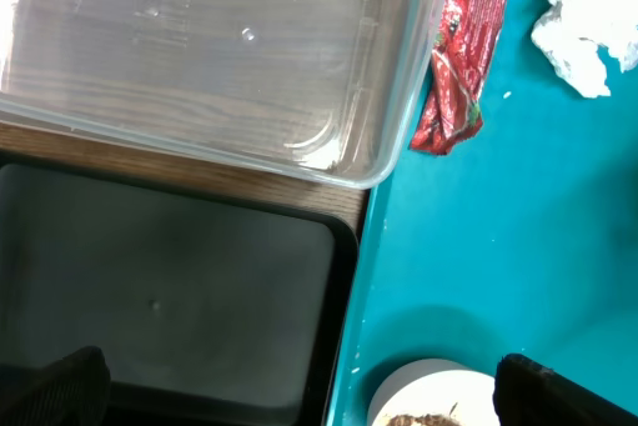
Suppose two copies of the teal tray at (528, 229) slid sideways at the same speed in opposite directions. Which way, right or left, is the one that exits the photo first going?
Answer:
right
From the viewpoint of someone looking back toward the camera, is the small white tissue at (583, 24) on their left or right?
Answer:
left
